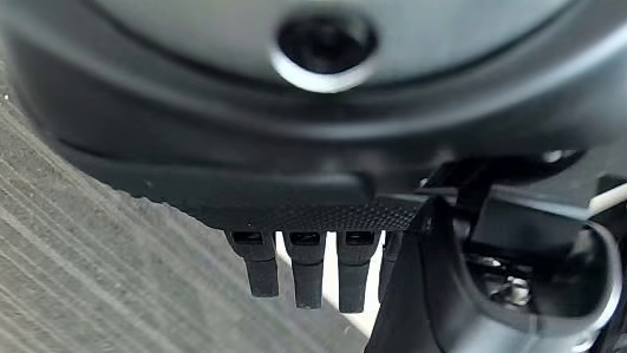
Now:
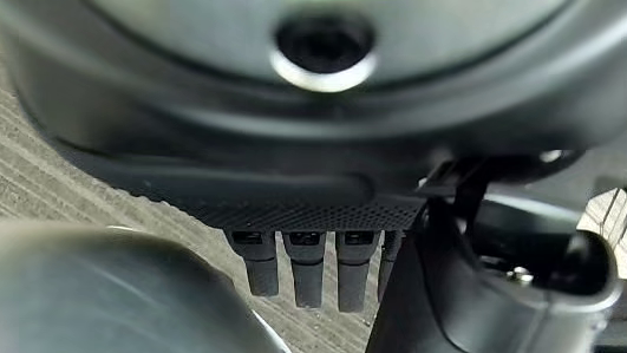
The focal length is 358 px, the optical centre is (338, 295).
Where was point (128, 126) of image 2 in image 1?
on the gripper
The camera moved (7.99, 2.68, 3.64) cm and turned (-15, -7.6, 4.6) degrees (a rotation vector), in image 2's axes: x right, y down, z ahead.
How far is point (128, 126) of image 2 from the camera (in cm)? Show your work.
Match in image 1: it moves with the camera, so can't triangulate
Estimated depth ≈ 5.1 cm
